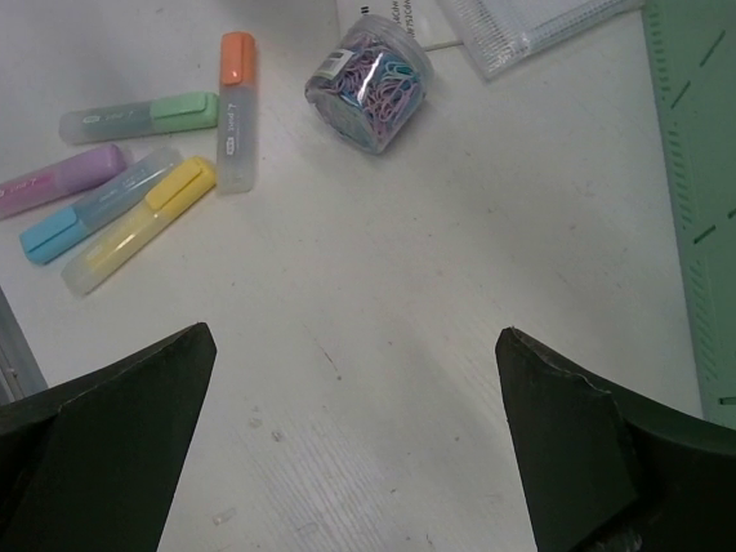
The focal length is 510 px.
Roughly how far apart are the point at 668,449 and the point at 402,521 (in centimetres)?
22.5

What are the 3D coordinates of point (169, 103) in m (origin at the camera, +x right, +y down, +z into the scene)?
(-0.134, -0.116, 0.342)

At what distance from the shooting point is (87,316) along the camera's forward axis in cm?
32.8

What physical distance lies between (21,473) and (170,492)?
0.187 feet

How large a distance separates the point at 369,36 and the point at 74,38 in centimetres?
26.3

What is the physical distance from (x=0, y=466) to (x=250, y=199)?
0.901 feet

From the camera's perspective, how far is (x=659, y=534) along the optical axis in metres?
0.066

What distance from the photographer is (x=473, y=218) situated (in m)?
0.300

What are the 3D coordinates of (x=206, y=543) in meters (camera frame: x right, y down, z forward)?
(-0.089, 0.148, 0.276)

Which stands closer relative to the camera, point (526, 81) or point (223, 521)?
point (223, 521)

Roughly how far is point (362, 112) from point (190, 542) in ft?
0.846

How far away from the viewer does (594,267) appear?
0.280 meters

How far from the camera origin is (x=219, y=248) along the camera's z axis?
0.324 m

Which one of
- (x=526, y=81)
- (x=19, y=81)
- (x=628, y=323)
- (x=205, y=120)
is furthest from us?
(x=19, y=81)

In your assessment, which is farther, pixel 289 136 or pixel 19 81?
pixel 19 81

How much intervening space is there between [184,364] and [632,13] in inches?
13.52

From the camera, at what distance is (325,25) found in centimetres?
35.7

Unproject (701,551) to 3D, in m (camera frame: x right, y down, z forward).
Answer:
(0.041, 0.034, 0.060)

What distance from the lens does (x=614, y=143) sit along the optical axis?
297mm

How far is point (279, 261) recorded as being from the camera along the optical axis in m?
0.314

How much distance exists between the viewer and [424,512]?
0.261 meters

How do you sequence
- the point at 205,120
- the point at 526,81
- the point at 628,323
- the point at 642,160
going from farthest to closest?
the point at 205,120, the point at 526,81, the point at 642,160, the point at 628,323

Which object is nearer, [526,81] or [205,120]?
[526,81]
